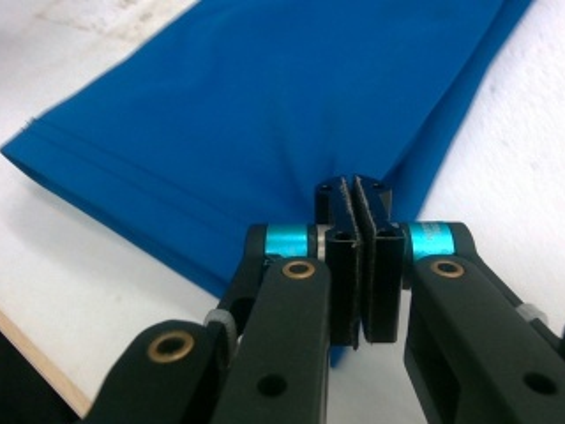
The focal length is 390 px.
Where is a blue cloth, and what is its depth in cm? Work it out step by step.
Position in the image: (281, 94)
Endpoints: (71, 202), (507, 32)
Size in pixels = √((507 − 71)² + (202 − 32)²) = 468 px
True size ≈ 20.0 cm
Depth = focal length × true size / size in pixels = 390 × 20.0 / 468 = 16.7 cm
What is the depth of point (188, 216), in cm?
13.9
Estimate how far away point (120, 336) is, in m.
0.129
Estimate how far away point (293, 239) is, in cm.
8.8
